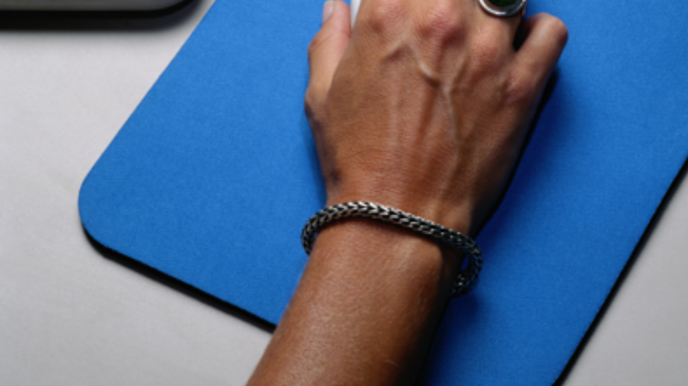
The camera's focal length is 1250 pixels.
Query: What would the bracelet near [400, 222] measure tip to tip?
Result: 0.067 meters
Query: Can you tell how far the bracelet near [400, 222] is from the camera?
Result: 0.488 meters
